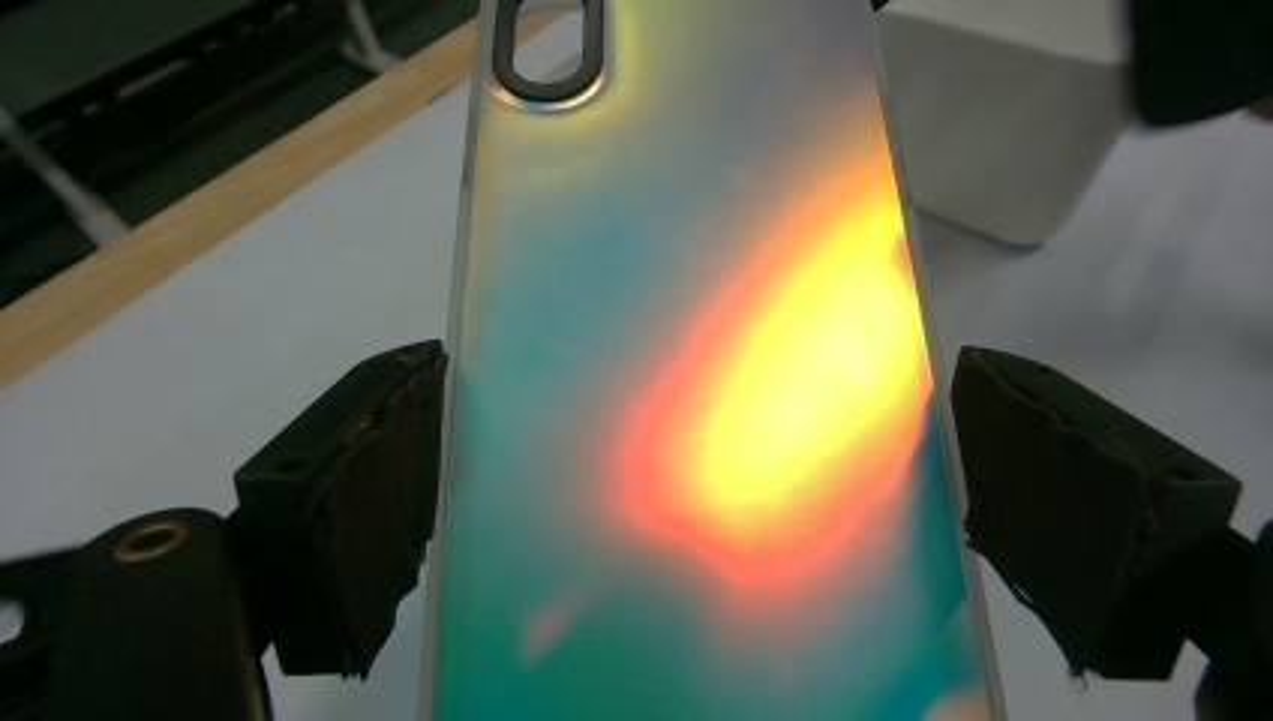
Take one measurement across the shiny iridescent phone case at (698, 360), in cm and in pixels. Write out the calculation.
Real size ≈ 6.3 cm
Edges: (457, 360), (926, 360)
Apparent size = 926 - 457 = 469 px
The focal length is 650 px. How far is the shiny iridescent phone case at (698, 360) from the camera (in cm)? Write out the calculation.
Depth = focal length × real size / apparent size = 650 × 6.3 / 469 = 8.7 cm
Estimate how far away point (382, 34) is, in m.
1.838
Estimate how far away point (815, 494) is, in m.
0.083
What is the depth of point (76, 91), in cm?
130.7
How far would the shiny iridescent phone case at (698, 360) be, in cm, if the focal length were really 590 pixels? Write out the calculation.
Depth = focal length × real size / apparent size = 590 × 6.3 / 469 = 7.9 cm
